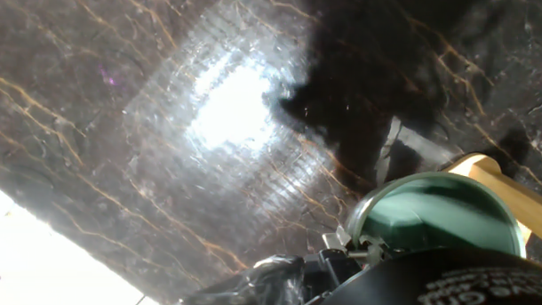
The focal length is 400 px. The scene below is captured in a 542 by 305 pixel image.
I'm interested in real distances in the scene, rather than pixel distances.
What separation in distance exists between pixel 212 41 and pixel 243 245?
0.206m

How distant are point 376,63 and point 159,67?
0.201 metres

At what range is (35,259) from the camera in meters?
0.425

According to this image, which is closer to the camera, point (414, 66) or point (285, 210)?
point (414, 66)

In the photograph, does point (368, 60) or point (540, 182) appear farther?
point (540, 182)

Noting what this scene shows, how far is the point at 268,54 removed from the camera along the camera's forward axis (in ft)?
1.220

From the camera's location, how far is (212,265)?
425 mm

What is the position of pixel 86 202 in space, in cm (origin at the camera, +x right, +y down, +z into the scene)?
(-18.4, 5.0, 40.9)

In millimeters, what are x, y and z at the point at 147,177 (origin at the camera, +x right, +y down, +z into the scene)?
(-122, 25, 402)

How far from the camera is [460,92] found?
0.378m

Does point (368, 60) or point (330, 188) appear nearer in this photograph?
point (368, 60)

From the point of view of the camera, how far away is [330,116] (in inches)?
15.18

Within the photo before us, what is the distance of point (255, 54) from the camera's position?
37.2 centimetres

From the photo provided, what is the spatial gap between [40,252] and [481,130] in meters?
0.461

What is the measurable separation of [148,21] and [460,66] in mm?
289

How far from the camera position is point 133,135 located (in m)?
0.392

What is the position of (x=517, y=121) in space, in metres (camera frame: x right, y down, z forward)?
(0.238, -0.030, 0.384)

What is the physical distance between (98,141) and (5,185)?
0.105 meters

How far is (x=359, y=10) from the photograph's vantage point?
36.1cm

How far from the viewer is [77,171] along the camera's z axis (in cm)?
40.1

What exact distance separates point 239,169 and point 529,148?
0.940 ft
